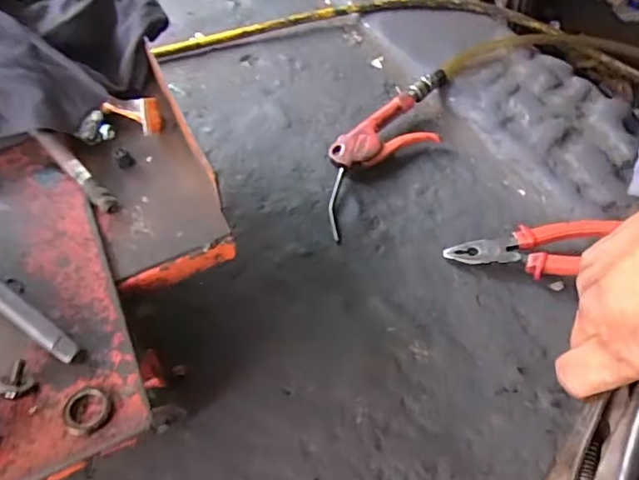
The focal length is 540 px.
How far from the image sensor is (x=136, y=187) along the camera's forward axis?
0.424 m

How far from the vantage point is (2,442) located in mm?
303

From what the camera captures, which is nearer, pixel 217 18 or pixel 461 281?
pixel 461 281

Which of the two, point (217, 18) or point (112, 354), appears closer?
point (112, 354)

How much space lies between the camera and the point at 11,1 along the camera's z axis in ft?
1.539

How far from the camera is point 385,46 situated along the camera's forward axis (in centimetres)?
76.3

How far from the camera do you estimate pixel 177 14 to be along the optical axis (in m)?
0.874

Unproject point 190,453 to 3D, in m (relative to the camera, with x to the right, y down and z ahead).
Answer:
(-0.110, 0.181, 0.457)

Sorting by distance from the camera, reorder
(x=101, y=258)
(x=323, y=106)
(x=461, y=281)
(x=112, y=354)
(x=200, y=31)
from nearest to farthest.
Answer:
(x=112, y=354) < (x=101, y=258) < (x=461, y=281) < (x=323, y=106) < (x=200, y=31)

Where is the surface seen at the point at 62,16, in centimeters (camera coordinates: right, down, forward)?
(-22.4, -19.5, 46.9)

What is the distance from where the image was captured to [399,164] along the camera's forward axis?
64.1 centimetres

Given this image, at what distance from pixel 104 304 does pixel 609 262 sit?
0.989ft

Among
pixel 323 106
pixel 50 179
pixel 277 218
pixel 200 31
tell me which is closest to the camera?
pixel 50 179

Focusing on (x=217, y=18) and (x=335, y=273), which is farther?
(x=217, y=18)

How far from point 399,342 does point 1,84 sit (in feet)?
1.342

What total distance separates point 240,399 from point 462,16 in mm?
629

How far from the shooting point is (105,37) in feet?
1.562

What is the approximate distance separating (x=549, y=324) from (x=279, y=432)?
0.271 metres

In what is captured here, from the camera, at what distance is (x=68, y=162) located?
421 mm

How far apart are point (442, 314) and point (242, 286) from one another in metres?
0.204

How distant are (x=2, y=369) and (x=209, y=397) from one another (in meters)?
0.191

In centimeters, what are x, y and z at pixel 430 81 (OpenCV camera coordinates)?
(14.1, -20.2, 68.3)

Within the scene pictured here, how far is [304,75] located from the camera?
752mm
